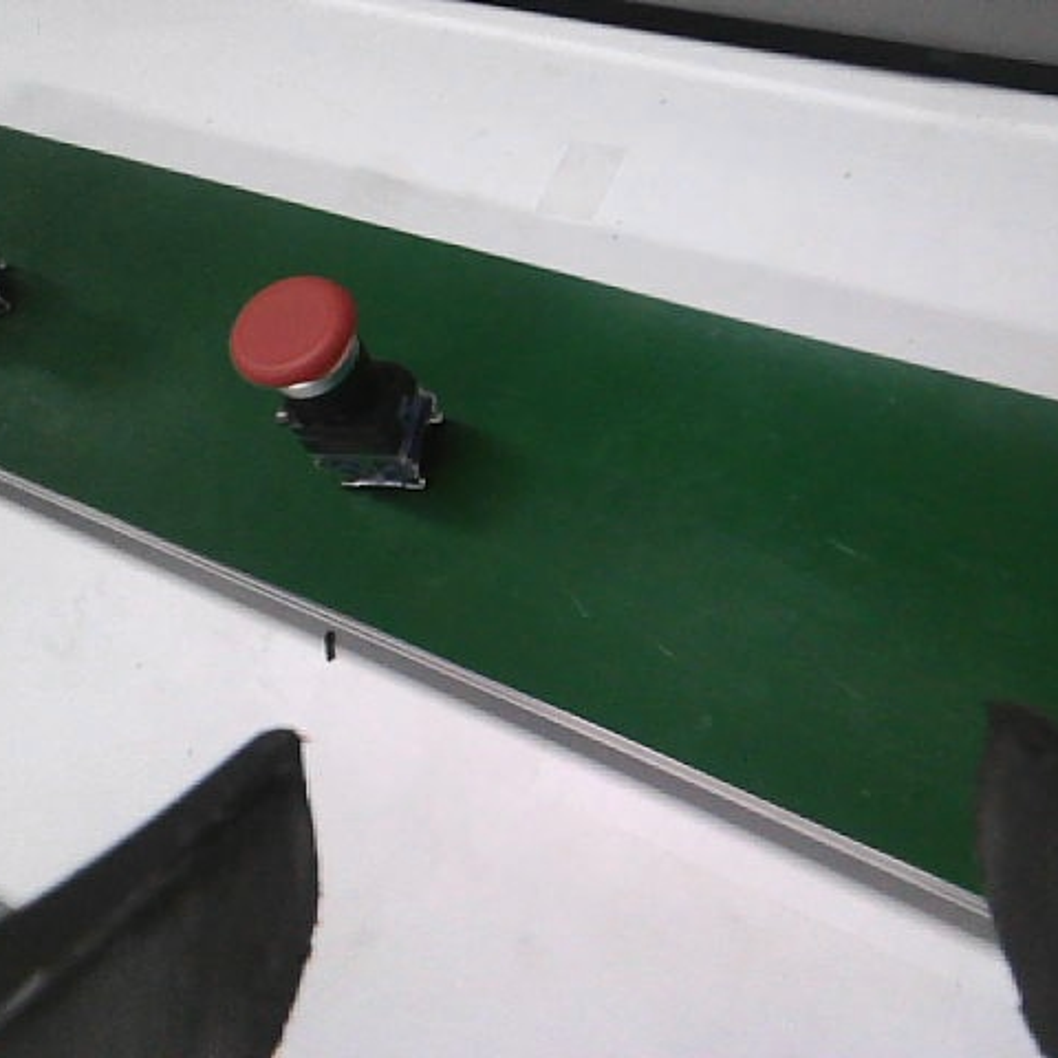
In reality, the red cap is 4 cm wide.
In this image, the depth of the red cap is roughly 30 cm.
